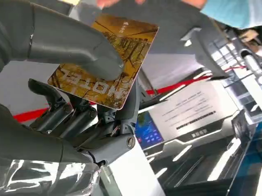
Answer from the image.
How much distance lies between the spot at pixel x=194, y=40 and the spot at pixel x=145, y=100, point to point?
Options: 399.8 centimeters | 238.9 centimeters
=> 238.9 centimeters
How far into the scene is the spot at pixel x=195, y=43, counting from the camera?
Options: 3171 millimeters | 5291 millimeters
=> 3171 millimeters
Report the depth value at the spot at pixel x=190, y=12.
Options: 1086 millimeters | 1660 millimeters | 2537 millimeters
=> 2537 millimeters
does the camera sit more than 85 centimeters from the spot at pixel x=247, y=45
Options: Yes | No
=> Yes
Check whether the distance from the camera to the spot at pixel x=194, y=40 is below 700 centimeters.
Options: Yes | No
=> Yes
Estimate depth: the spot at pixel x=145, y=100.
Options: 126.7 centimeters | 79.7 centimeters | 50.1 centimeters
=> 126.7 centimeters
